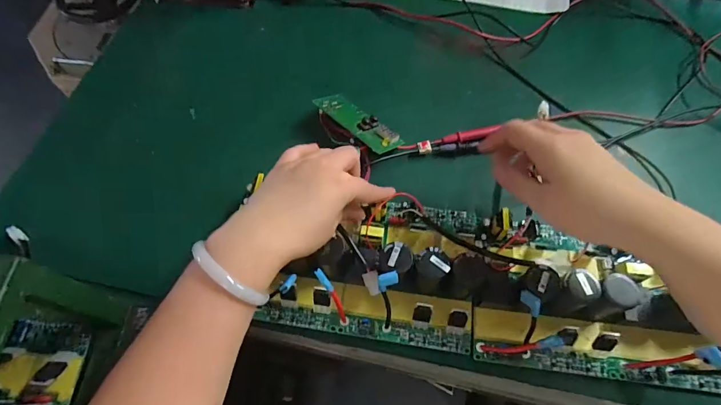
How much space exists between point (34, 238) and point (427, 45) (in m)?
0.514

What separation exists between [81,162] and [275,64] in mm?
280

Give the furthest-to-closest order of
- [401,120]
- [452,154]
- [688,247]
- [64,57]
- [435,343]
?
[64,57], [401,120], [452,154], [435,343], [688,247]

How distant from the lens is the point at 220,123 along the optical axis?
1.854ft

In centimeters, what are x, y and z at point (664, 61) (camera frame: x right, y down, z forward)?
(37.3, -17.3, 48.1)

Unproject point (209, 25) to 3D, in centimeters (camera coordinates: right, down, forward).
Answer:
(-21.4, -25.2, 55.7)

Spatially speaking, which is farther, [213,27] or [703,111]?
[213,27]

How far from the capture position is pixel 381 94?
54.5 cm

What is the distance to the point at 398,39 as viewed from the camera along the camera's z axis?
0.538 meters

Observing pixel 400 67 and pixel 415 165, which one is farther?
pixel 400 67

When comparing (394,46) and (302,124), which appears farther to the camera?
(394,46)

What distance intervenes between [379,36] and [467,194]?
267 mm

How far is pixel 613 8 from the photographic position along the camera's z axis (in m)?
0.520

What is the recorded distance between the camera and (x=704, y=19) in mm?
533

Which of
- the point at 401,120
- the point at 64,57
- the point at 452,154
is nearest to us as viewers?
the point at 452,154

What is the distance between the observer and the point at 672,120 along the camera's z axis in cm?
44.5

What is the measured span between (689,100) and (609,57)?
11.1 cm

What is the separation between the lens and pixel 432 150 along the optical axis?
17.44 inches

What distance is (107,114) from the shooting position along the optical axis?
19.21 inches

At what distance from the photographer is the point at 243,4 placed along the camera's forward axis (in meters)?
0.559

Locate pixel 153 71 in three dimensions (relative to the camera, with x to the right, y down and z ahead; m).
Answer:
(-0.281, -0.179, 0.532)

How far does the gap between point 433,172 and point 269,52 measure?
311 mm

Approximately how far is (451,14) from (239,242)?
16.43 inches
